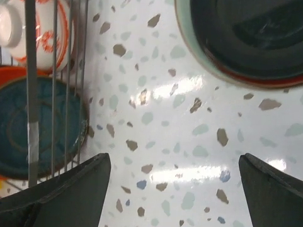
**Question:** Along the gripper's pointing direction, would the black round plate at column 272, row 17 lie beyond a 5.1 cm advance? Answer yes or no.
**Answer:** yes

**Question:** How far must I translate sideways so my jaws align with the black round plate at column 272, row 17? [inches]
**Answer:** right by 3.3

